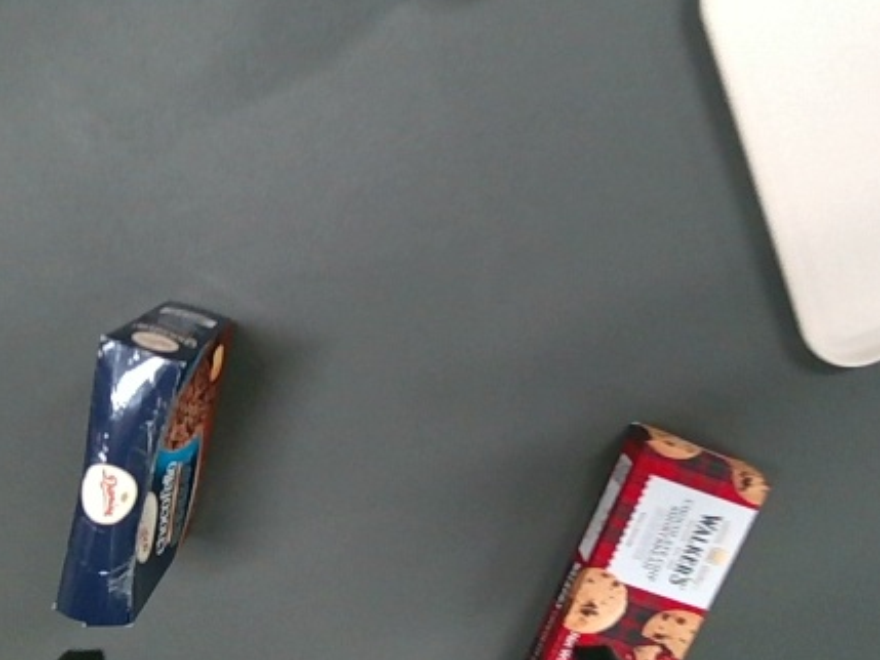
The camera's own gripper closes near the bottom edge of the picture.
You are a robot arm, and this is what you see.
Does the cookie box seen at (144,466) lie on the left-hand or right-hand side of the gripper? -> Left, no doubt.
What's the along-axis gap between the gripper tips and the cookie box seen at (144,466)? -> About 227 mm along the axis.
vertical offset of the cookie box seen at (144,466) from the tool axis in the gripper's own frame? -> It's 21 mm down.
